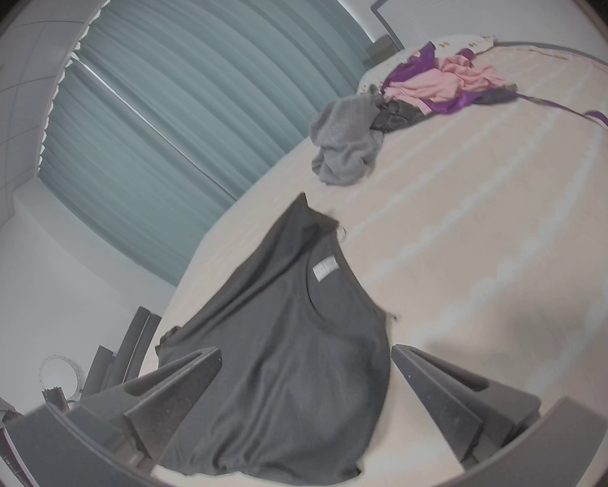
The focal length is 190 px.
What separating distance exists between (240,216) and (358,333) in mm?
772

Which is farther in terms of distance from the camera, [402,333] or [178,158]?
[178,158]

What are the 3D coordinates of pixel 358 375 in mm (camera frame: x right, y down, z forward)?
(44, 104, 125)

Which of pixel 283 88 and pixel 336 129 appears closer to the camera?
pixel 336 129

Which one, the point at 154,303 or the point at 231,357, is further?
the point at 154,303

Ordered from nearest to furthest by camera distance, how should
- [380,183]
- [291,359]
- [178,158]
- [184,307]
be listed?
[291,359], [380,183], [184,307], [178,158]

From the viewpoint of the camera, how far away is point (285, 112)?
4.111 ft

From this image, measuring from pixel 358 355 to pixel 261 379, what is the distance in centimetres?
12.0

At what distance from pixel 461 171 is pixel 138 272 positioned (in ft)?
9.484

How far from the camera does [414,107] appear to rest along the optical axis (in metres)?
0.316

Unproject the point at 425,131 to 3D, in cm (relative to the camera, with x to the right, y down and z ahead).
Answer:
(22.3, -20.9, 28.3)

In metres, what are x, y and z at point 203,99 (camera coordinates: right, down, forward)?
(-0.745, -1.099, 1.110)

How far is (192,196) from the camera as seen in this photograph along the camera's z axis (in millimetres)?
1548

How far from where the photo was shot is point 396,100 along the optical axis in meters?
0.339

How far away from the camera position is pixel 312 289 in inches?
8.77

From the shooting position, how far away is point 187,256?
1.931 m

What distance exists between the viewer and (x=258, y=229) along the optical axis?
512mm

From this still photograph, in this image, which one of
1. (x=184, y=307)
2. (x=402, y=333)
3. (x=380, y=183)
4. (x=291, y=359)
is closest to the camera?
(x=402, y=333)

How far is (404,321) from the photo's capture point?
0.435ft

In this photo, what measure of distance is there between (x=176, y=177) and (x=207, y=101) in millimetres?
700

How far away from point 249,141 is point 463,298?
159.4 centimetres

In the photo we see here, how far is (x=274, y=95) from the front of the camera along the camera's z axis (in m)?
1.172

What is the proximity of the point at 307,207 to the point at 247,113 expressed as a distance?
140.4 centimetres
